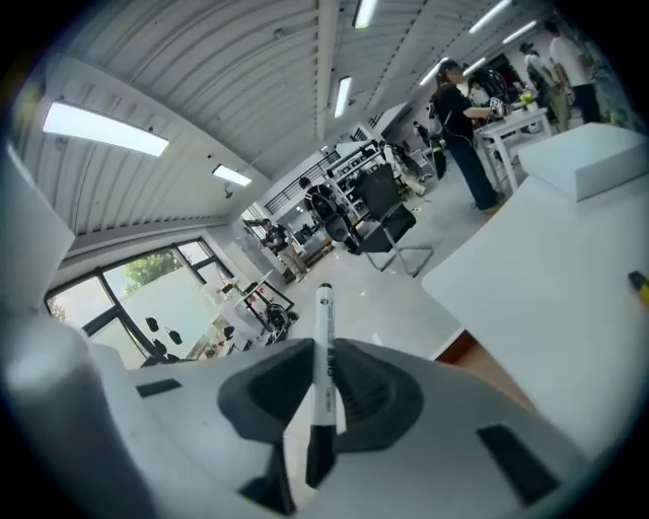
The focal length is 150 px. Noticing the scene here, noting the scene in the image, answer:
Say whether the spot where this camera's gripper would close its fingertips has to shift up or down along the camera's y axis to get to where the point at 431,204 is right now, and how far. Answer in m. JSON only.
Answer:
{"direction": "up", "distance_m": 1.106}

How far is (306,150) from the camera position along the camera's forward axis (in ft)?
12.58

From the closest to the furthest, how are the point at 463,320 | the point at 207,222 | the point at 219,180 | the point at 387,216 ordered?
the point at 463,320 < the point at 387,216 < the point at 219,180 < the point at 207,222

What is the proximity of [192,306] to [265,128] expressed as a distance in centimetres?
355.6

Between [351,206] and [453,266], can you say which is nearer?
[453,266]

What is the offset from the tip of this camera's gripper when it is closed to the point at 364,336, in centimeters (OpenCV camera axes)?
(32.5, 55.0, 107.4)

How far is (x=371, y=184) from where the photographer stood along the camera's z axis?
4.805 feet

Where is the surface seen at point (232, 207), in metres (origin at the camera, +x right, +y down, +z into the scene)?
(-2.730, -1.638, 3.948)

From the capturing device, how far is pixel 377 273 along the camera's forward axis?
1834 mm

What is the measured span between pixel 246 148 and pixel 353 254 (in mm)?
2921

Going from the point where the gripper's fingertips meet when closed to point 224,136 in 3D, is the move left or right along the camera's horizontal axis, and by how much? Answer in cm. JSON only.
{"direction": "left", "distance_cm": 156.4}

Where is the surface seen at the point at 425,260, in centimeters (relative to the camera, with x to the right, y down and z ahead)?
(98.8, -3.2, 137.4)

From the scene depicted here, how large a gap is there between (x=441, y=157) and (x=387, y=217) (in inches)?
37.66

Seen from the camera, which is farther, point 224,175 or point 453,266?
point 224,175

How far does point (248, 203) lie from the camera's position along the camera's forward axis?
13.449 ft

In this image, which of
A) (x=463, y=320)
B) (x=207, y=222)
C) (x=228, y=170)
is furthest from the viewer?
(x=207, y=222)

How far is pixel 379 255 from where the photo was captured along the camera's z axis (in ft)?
7.03

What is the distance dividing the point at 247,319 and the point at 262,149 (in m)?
3.43

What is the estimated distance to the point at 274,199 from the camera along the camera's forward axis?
538.3cm

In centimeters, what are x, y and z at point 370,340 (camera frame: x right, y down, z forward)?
(34.8, 60.1, 110.3)

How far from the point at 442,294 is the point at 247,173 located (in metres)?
4.04

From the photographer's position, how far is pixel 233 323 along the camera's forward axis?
2390mm

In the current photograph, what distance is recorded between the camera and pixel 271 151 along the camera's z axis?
294.7cm

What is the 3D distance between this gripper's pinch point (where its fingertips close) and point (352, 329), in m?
1.36

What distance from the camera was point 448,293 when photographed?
0.20 metres

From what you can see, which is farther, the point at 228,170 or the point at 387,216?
the point at 228,170

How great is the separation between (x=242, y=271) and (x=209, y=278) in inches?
32.65
